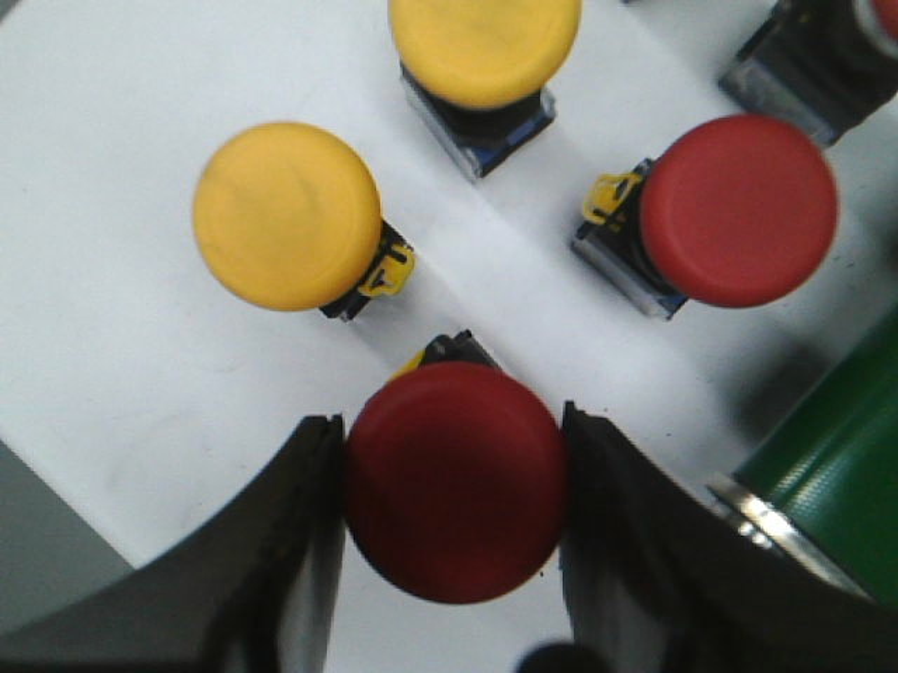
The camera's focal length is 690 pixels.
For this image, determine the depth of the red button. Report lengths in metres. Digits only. 0.110
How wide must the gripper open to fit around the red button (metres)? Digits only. 0.039
